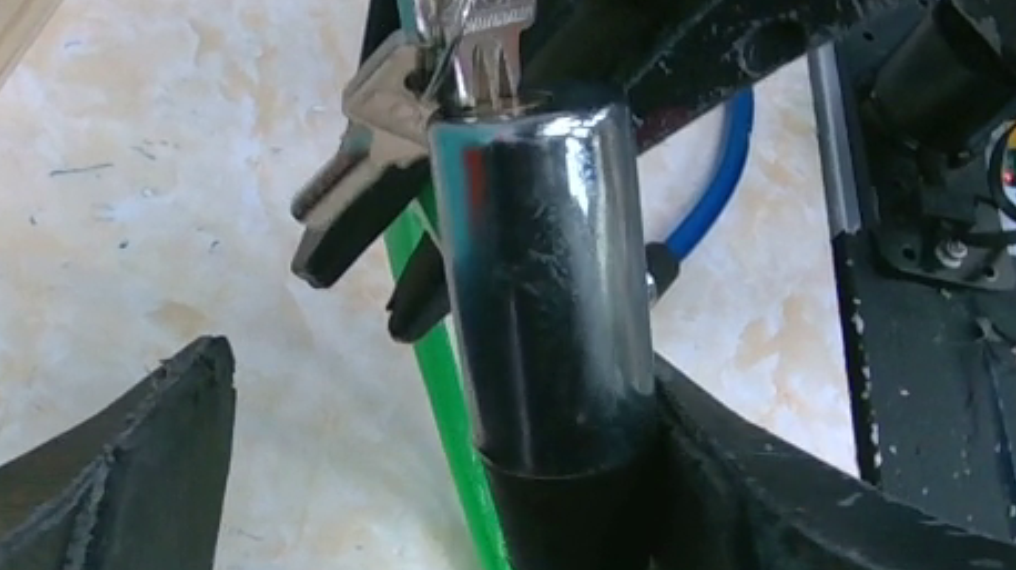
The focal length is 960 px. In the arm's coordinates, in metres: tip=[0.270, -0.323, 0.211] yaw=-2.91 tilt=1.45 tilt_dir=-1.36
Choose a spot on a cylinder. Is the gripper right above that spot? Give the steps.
Cylinder: at (535, 167)
Going straight down, the gripper lands at: (417, 363)
Error right in the image: about 0.003 m
Error up in the image: about -0.008 m (measured parallel to the ground, though from here the point appears above the landing spot)
Image right, in the arm's axes = (cos(yaw), sin(yaw)) = (cos(-2.91), sin(-2.91)) = (-0.973, -0.230)
Image up, in the arm's axes = (-sin(yaw), cos(yaw)) = (0.230, -0.973)
Move = error right * image right + error up * image up = 0.003 * (-0.973, -0.230) + (-0.008) * (0.230, -0.973) = (-0.005, 0.007) m
New position = tip + move = (0.270, -0.323) + (-0.005, 0.007) = (0.265, -0.316) m
Length of the move = sqrt((-0.005)^2 + 0.007^2) = 0.009 m
Lined up (within 0.02 m)? 0.009 < 0.02, so yes
